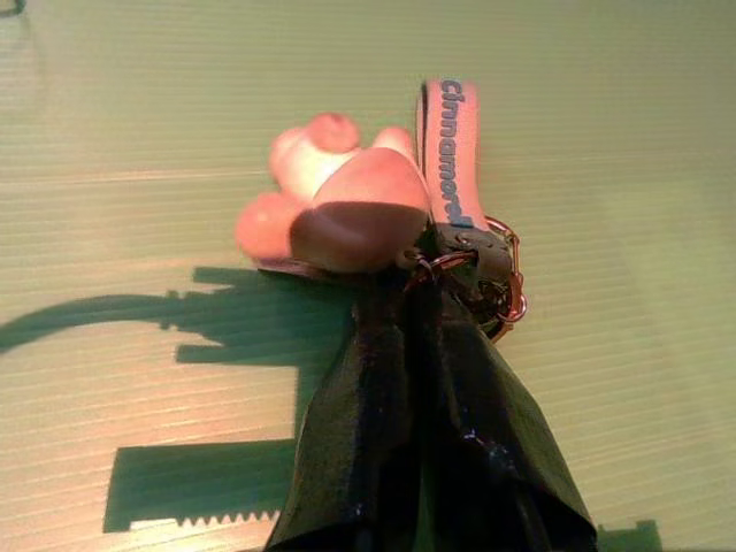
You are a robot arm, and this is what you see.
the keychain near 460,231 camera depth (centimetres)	11
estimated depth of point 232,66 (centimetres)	13
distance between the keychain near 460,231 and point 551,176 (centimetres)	4
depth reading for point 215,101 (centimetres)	12
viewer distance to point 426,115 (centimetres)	12
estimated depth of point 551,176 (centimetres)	13
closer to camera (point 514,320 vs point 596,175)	point 514,320
